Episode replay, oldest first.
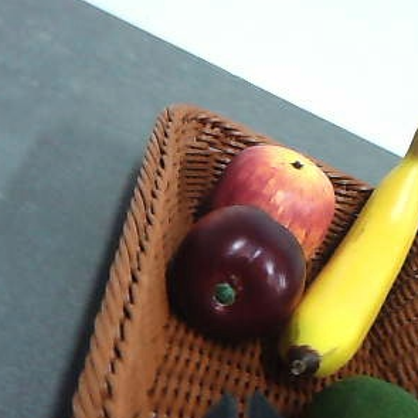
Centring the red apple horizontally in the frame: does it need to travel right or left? left
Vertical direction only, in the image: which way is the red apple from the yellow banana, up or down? up
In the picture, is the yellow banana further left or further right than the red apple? right
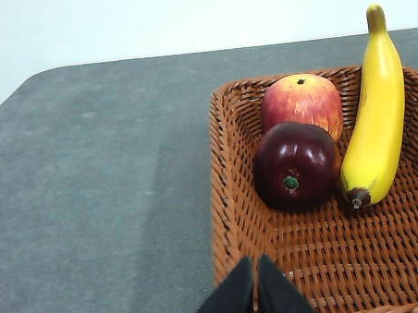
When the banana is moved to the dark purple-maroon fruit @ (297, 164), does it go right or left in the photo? left
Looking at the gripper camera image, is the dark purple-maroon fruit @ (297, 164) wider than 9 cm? no
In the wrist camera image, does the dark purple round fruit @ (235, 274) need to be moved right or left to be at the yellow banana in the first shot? right
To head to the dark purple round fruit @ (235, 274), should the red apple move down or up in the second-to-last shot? down
